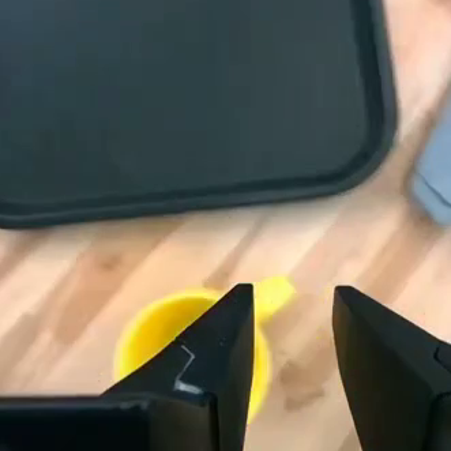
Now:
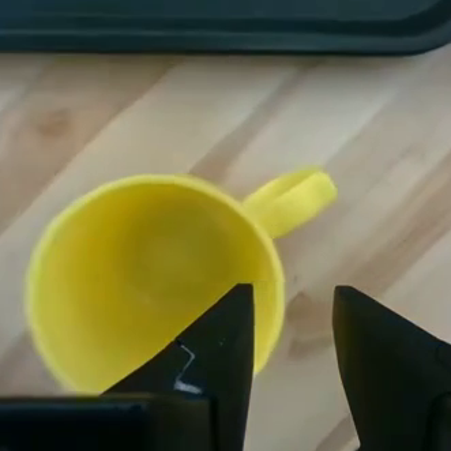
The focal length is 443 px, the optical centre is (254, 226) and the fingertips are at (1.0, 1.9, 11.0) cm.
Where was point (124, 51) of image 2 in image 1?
[153, 214]
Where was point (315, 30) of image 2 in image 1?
[273, 188]
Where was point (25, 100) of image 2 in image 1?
[90, 250]
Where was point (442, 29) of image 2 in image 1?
[357, 174]
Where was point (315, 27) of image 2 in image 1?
[273, 186]
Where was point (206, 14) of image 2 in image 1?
[203, 185]
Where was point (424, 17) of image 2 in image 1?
[344, 169]
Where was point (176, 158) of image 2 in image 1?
[191, 278]
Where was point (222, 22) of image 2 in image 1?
[214, 189]
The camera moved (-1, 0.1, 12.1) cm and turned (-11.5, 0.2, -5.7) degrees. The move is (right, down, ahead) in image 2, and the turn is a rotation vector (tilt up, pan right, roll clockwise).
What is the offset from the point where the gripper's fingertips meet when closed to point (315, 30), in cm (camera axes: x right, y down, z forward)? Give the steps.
In image 1: (273, 188)
Lens distortion: small
Without the rotation = (273, 188) rotated by (11.5, -0.2, 5.7) degrees = (281, 98)
Shift in y = 98 - 30 = 68 px
Pixels from centre = 98 - 226 = -128 px
Depth = (focal length * move down - pixels from centre * move ahead) / shift = (443 * 0.1 - (-128) * 12.1) / 68 = (44.3 - (-1548.8)) / 68 = 1593.1 / 68 = 23.4 cm
Right of the camera = (x - centre x) * depth / focal length = (315 - 254) * 23.4 / 443 = 3.2 cm
Down from the camera = (y - centre y) * depth / focal length = (30 - 226) * 23.4 / 443 = -10.4 cm
Offset = (right, down, depth) - fingertips = (3.2, -10.4, 23.4) - (1.0, 1.9, 11.0) = (2.2, -12.3, 12.4) cm
If I closed now, would that point be between the fingertips? no
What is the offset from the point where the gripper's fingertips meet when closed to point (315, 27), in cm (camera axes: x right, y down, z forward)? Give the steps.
In image 1: (273, 186)
Lens distortion: small
Without the rotation = (273, 186) rotated by (11.5, -0.2, 5.7) degrees = (281, 96)
Shift in y = 96 - 27 = 69 px
Pixels from centre = 96 - 226 = -130 px
Depth = (focal length * move down - pixels from centre * move ahead) / shift = (443 * 0.1 - (-130) * 12.1) / 69 = (44.3 - (-1573)) / 69 = 1617.3 / 69 = 23.4 cm
Right of the camera = (x - centre x) * depth / focal length = (315 - 254) * 23.4 / 443 = 3.2 cm
Down from the camera = (y - centre y) * depth / focal length = (27 - 226) * 23.4 / 443 = -10.5 cm
Offset = (right, down, depth) - fingertips = (3.2, -10.5, 23.4) - (1.0, 1.9, 11.0) = (2.2, -12.4, 12.4) cm
If I closed now, would that point be between the fingertips? no
